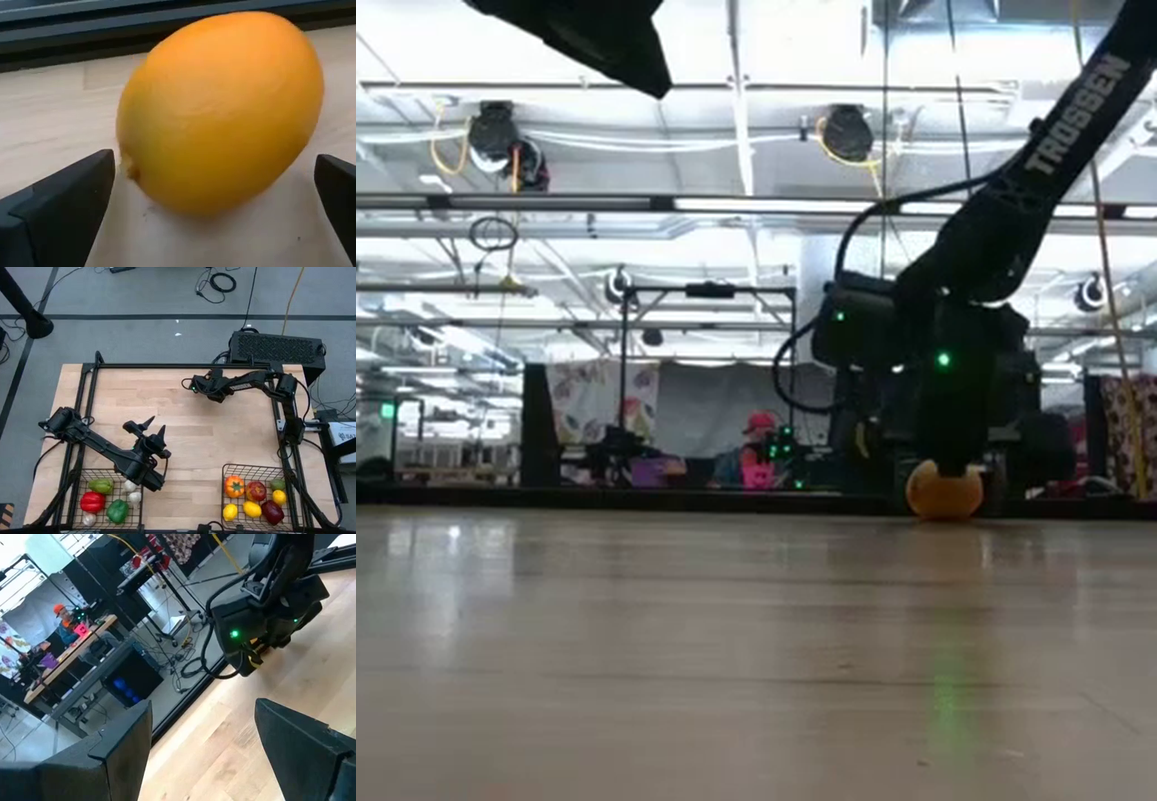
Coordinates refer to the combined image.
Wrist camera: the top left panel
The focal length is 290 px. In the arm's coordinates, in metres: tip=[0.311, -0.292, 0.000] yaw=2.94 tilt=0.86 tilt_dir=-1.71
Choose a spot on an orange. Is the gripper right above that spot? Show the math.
Orange: at (222, 111)
Going straight down, the gripper lands at: (219, 162)
Gap right in the image ≈ 0.001 m
Gap up in the image ≈ 0.001 m
Image right, in the arm's axes = (cos(yaw), sin(yaw)) = (cos(2.94), sin(2.94)) = (-0.980, 0.200)
Image up, in the arm's axes = (-sin(yaw), cos(yaw)) = (-0.200, -0.980)
Move = gap right × image right + gap up × image up = 0.001 × (-0.980, 0.200) + 0.001 × (-0.200, -0.980) = (-0.001, -0.001) m
Goal = tip + move = (0.311, -0.292) + (-0.001, -0.001) = (0.310, -0.293) m
Length of the move = √((-0.001)² + (-0.001)²) = 0.001 m
Lined up (within 0.02 m)? 0.001 < 0.02, so yes
